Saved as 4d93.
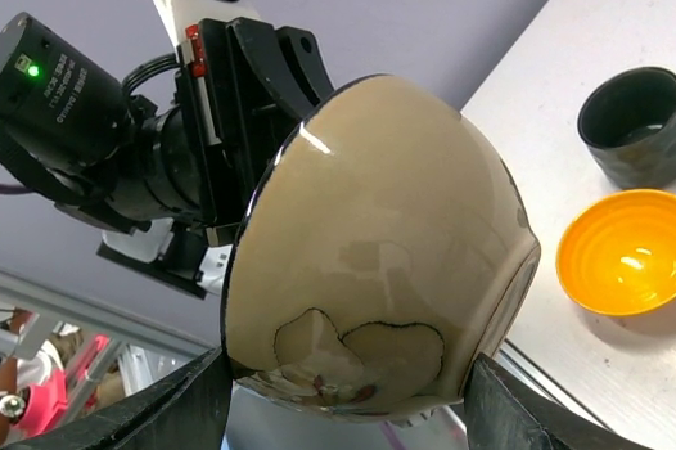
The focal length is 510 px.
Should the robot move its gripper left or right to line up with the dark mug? right
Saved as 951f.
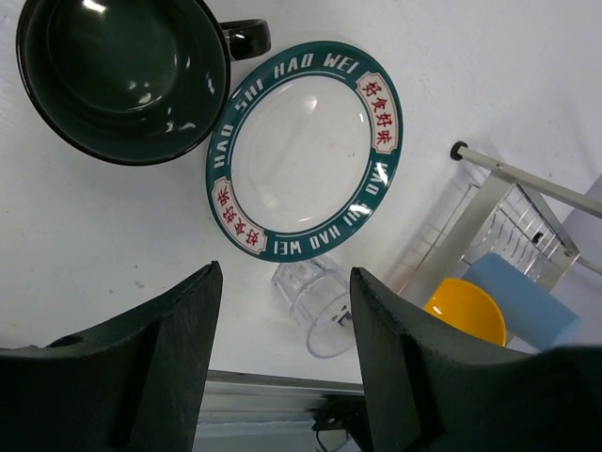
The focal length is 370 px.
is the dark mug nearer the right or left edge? left
